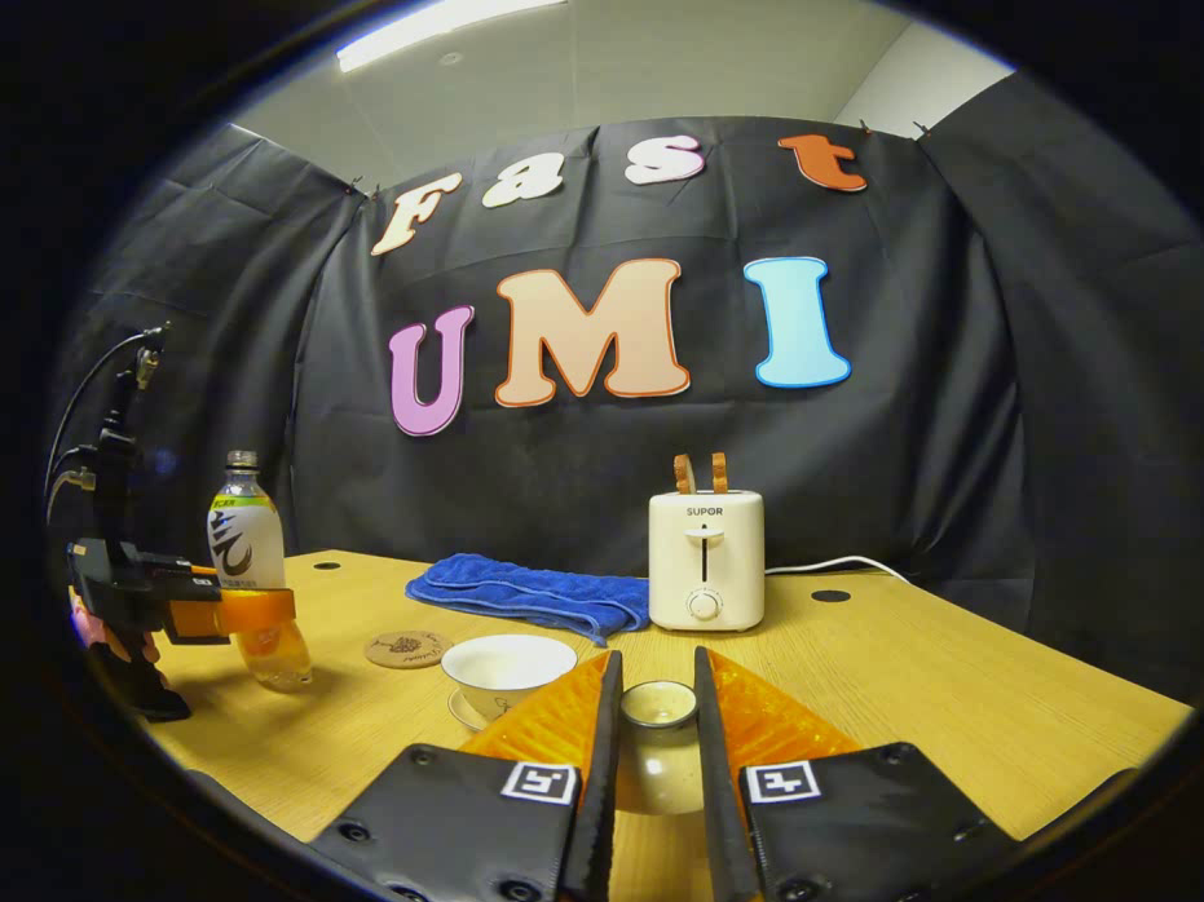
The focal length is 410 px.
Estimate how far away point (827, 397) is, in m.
0.702
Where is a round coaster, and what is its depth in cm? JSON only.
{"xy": [406, 648], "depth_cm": 33.6}
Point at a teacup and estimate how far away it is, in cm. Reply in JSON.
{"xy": [510, 663], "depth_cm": 25.7}
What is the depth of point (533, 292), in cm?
76.9
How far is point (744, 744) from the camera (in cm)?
7.8
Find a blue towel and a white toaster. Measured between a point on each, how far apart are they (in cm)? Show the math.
Blue towel: at (595, 605), depth ≈ 47.2 cm
White toaster: at (705, 525), depth ≈ 43.9 cm
Offset across the image ≈ 17.2 cm
Depth offset = 47.2 - 43.9 = 3.3 cm
Straight-line distance = sqrt(offset across the image^2 + depth offset^2) = sqrt(17.2^2 + 3.3^2) = 17.5 cm
